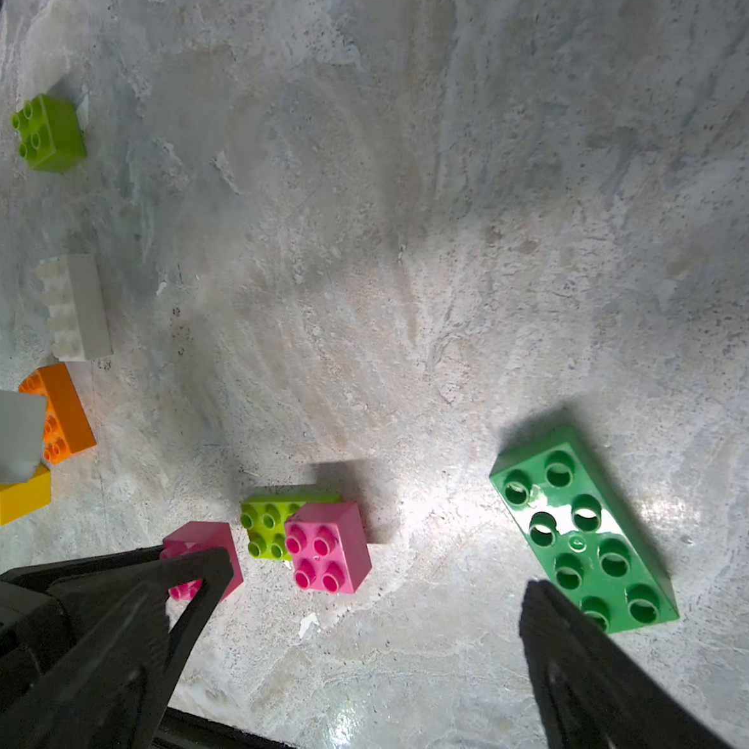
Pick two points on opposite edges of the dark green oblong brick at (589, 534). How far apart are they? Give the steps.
Physical size ≈ 3.5 cm
Edge pixels: (540, 566), (628, 510)
Apparent size = √((628 − 540)² + (566 − 510)²) = 104 px
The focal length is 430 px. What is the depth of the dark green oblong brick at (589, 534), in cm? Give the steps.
Depth = focal length × physical size / apparent size = 430 × 3.5 / 104 = 14.5 cm
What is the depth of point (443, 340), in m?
0.182
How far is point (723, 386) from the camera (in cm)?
14.1
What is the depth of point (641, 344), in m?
0.150
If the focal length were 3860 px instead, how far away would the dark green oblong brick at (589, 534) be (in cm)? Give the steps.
Depth = focal length × physical size / apparent size = 3860 × 3.5 / 104 = 129.9 cm
